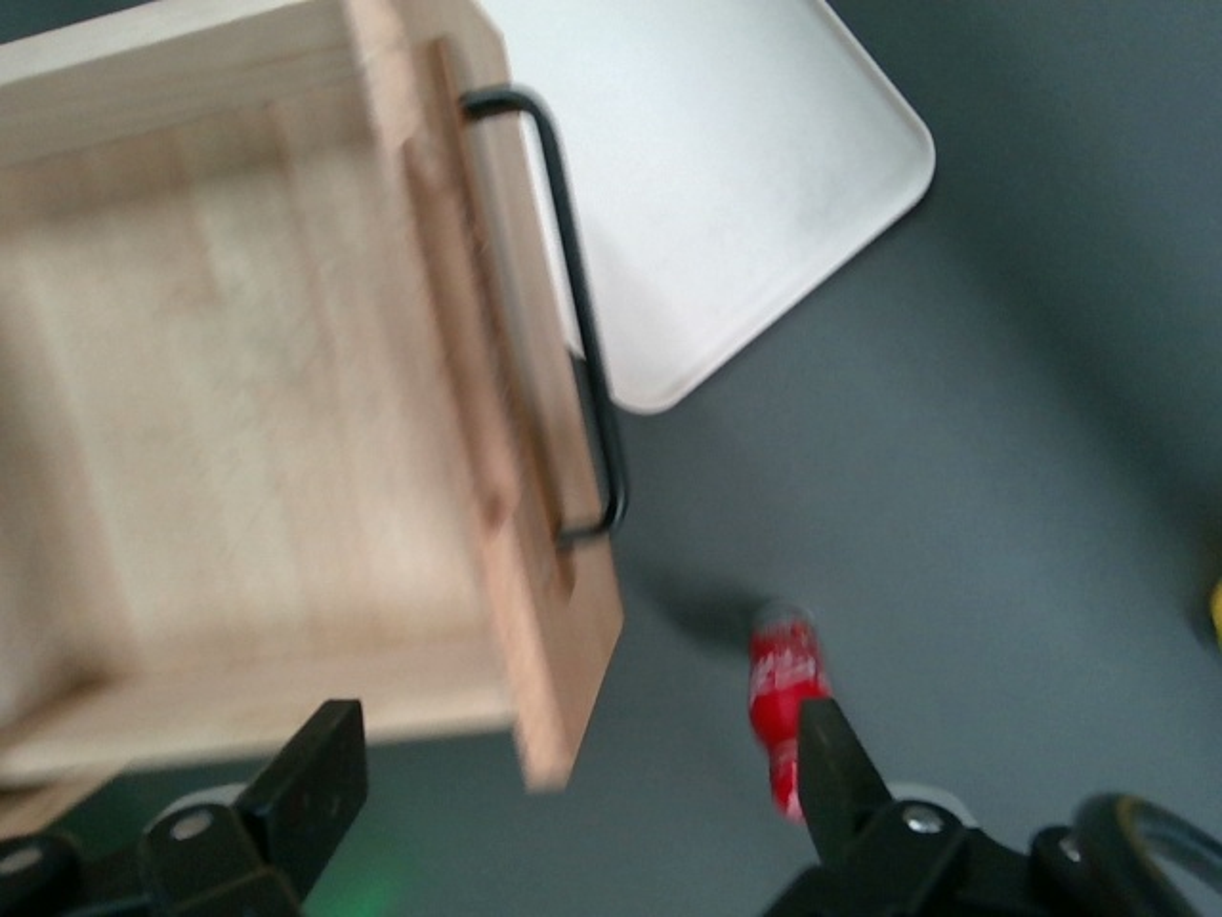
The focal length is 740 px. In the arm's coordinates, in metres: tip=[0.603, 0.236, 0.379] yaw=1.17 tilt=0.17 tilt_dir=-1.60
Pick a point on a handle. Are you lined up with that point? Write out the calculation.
Handle: at (499, 100)
Going straight down, the gripper lands at: (694, 430)
Error right in the picture: about -0.046 m
Error up in the picture: about 0.153 m
Picture right, in the arm's axes = (cos(yaw), sin(yaw)) = (cos(1.17), sin(1.17)) = (0.390, 0.921)
Picture up, in the arm's axes = (-sin(yaw), cos(yaw)) = (-0.921, 0.390)
Move = error right * picture right + error up * picture up = -0.046 * (0.390, 0.921) + 0.153 * (-0.921, 0.390) = (-0.159, 0.017) m
Goal = tip + move = (0.603, 0.236) + (-0.159, 0.017) = (0.444, 0.253) m
Distance to move = sqrt((-0.159)^2 + 0.017^2) = 0.160 m
Lined up (within 0.02 m)? 0.160 >= 0.02, so no
